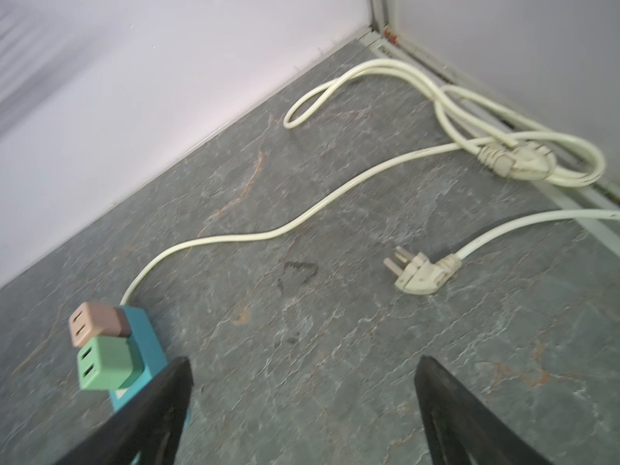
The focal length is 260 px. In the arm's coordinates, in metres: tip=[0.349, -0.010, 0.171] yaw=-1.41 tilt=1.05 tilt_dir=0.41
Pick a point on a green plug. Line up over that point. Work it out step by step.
Green plug: at (106, 363)
Spot straight below the gripper: (373, 380)
Offset right in the picture ≈ -0.227 m
Offset up in the picture ≈ 0.014 m
Picture right, in the arm's axes = (cos(yaw), sin(yaw)) = (cos(-1.41), sin(-1.41)) = (0.160, -0.987)
Picture up, in the arm's axes = (-sin(yaw), cos(yaw)) = (0.987, 0.160)
Move = offset right × picture right + offset up × picture up = -0.227 × (0.160, -0.987) + 0.014 × (0.987, 0.160) = (-0.023, 0.226) m
Target = tip + move = (0.349, -0.010) + (-0.023, 0.226) = (0.326, 0.216) m
Length of the move = √((-0.023)² + 0.226²) = 0.227 m
Already lined up (within 0.02 m)? 0.227 ≥ 0.02, so no
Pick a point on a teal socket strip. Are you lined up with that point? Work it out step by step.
Teal socket strip: at (144, 337)
Spot straight below the gripper: (373, 380)
Offset right in the picture ≈ -0.246 m
Offset up in the picture ≈ 0.043 m
Picture right, in the arm's axes = (cos(yaw), sin(yaw)) = (cos(-1.41), sin(-1.41)) = (0.160, -0.987)
Picture up, in the arm's axes = (-sin(yaw), cos(yaw)) = (0.987, 0.160)
Move = offset right × picture right + offset up × picture up = -0.246 × (0.160, -0.987) + 0.043 × (0.987, 0.160) = (0.003, 0.250) m
Target = tip + move = (0.349, -0.010) + (0.003, 0.250) = (0.352, 0.240) m
Length of the move = √(0.003² + 0.250²) = 0.250 m
Lined up (within 0.02 m)? 0.250 ≥ 0.02, so no
